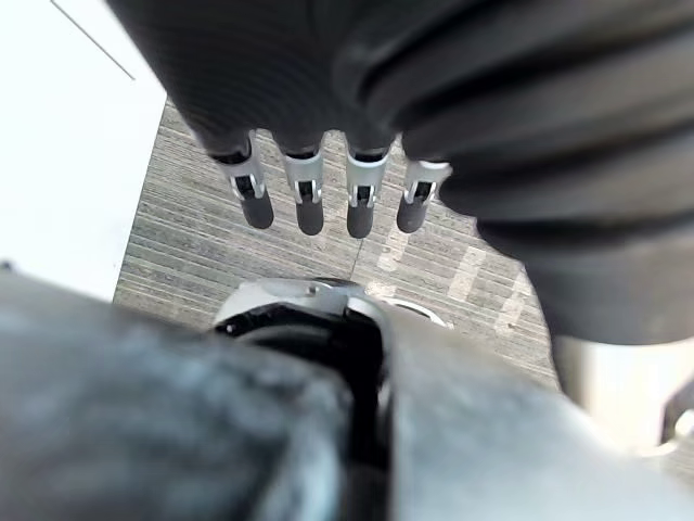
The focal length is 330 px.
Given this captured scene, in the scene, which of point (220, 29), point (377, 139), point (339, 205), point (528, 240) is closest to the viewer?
point (220, 29)

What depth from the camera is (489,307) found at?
739 mm

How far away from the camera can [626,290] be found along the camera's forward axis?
0.210 ft

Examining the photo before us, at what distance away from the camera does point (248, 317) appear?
0.119 metres

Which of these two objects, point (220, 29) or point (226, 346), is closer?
point (220, 29)

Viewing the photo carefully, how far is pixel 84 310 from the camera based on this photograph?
65 millimetres

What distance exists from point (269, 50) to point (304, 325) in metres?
0.083

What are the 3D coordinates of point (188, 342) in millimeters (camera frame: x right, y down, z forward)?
(-35, 15, 68)

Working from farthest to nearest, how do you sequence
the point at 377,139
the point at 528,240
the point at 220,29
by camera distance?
the point at 377,139 → the point at 528,240 → the point at 220,29

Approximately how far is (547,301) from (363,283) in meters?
0.651

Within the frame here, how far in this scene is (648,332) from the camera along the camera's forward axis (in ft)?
0.230

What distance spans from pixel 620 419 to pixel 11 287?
141 millimetres

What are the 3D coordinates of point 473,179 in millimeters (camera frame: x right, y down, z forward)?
(24, -19, 70)

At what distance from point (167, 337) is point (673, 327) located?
10.6 cm

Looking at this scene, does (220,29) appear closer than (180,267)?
Yes

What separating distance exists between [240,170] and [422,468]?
0.118 meters

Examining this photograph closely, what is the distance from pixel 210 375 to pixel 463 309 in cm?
72.8

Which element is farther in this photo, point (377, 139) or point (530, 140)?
point (377, 139)

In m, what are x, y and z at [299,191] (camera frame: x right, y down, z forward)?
(-0.030, -0.041, 0.170)

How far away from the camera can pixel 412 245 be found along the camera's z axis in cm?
72.6

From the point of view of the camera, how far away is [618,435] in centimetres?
8.4

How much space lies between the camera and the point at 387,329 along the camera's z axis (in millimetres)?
71

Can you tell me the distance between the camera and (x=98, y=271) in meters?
0.710
